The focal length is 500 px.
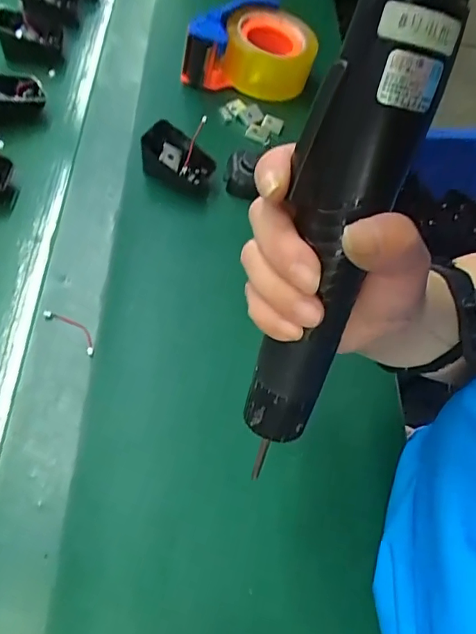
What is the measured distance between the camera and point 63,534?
0.317 meters

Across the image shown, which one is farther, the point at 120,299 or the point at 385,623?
the point at 120,299

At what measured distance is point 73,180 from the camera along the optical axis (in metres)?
0.472

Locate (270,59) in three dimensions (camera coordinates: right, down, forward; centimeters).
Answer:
(3.4, -27.4, 52.9)

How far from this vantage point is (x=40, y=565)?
0.307m

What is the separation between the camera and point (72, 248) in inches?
16.65

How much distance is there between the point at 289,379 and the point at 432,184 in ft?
2.546

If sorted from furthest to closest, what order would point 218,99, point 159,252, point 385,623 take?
point 218,99
point 159,252
point 385,623

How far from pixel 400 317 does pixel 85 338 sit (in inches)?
9.76

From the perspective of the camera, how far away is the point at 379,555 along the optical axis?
0.330m

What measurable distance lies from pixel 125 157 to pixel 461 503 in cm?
42.4

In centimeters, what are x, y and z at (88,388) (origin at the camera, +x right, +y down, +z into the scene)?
(-11.0, 5.3, 36.8)

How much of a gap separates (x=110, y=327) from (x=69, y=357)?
0.039m

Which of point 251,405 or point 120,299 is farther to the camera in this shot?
point 120,299

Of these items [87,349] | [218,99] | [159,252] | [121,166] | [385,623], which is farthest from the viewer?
[218,99]

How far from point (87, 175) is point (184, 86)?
164mm

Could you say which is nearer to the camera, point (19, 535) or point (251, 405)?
point (251, 405)

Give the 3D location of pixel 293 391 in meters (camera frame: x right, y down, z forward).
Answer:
(0.026, 0.035, 0.235)

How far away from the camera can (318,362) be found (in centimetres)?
22.9

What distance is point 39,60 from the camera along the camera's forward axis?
0.546 metres

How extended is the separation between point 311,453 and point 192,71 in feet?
1.384

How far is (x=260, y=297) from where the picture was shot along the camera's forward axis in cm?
21.5

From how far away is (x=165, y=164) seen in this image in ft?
1.522
